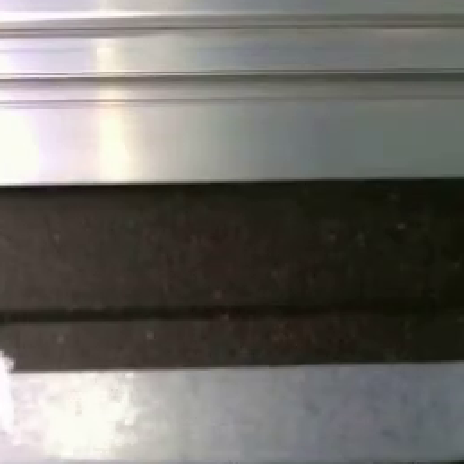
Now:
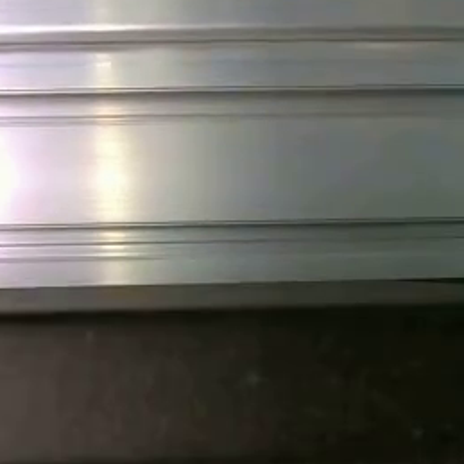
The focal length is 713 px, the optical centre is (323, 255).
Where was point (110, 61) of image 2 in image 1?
[132, 46]
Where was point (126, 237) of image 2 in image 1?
hidden
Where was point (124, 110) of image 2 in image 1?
[145, 93]
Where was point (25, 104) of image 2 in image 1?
[51, 87]
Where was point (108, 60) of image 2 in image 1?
[130, 44]
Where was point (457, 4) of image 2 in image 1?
out of view
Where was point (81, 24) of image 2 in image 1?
[105, 10]
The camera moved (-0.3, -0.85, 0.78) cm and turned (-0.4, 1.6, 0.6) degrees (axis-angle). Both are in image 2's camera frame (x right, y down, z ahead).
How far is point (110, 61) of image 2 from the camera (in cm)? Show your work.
Match in image 1: (132, 46)
Lens distortion: small
Without the rotation = (132, 46) rotated by (0.4, -1.6, -0.6) degrees = (108, 41)
Disparity in y = 41 - 61 = -20 px
Pixels from centre = 41 - 255 = -214 px
Depth = (focal length × move down - pixels from centre × move ahead) / disparity = (713 × (-0.85) - (-214) × 0.78) / (-20) = (-606.05 - (-166.92)) / (-20) = -439.13 / (-20) = 22.0 cm
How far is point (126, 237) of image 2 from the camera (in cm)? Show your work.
Match in image 1: hidden, so can't triangulate
Estimated depth ≈ 22.4 cm
